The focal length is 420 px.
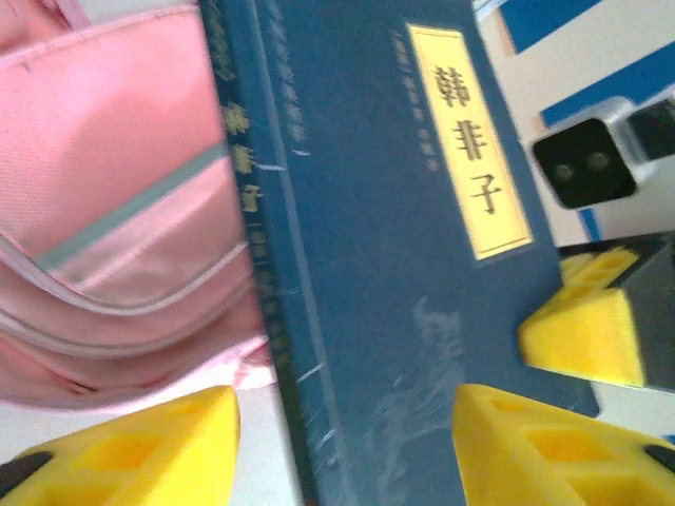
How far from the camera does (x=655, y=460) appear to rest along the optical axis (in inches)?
2.36

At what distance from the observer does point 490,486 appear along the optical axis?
0.237ft

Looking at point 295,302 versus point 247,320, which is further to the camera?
point 247,320

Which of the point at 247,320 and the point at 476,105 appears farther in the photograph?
the point at 247,320

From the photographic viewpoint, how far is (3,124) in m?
0.20

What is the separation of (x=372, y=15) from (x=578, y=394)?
16.3 centimetres

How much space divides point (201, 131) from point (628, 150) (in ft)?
0.78

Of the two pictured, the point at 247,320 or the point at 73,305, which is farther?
the point at 247,320

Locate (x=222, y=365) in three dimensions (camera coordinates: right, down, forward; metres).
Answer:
(-0.073, 0.071, 0.259)

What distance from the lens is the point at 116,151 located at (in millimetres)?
230

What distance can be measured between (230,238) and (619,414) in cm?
70.5

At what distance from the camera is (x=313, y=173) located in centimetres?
11.2

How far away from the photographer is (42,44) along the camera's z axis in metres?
0.22

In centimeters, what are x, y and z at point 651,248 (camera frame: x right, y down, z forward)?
(12.2, -0.2, 16.0)

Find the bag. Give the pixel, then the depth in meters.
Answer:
(107,211), 0.223 meters

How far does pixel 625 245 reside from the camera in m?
0.18

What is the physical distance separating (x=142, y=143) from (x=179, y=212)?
0.04m

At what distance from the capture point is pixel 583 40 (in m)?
0.65
